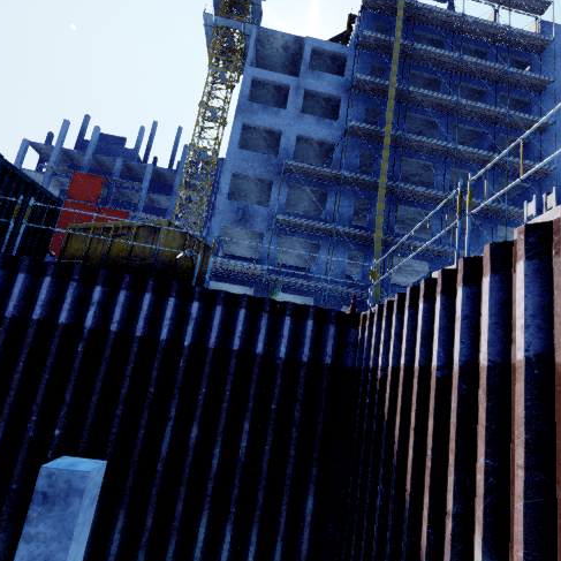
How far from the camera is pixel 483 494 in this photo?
3.11 metres

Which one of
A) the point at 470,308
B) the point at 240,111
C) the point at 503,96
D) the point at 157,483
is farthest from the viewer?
the point at 503,96

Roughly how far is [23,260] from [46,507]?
509cm

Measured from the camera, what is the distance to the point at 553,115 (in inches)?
1177

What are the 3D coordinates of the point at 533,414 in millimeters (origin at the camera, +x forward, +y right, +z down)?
(2766, 2017, 1063)

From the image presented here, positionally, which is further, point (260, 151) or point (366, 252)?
point (260, 151)

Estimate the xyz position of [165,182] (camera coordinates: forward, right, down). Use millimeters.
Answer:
(56016, -16734, -14307)

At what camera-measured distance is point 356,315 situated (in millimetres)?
8193

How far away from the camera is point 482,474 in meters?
3.17

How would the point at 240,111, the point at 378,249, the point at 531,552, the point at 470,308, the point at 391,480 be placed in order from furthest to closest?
the point at 240,111
the point at 378,249
the point at 391,480
the point at 470,308
the point at 531,552

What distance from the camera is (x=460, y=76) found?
27780 mm

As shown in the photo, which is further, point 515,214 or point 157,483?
point 515,214

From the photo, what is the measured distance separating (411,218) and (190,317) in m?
25.5

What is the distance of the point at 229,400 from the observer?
758 centimetres

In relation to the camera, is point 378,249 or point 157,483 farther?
point 378,249

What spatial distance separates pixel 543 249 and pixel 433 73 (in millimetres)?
33157

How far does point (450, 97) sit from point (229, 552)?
1219 inches

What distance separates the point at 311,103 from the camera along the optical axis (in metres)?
30.5

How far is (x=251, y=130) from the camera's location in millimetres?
28862

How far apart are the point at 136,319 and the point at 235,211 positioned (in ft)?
60.8

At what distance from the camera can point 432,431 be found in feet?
13.7

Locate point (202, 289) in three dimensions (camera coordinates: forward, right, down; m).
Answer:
(8.10, -1.67, 0.21)

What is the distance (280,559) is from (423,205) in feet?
82.3
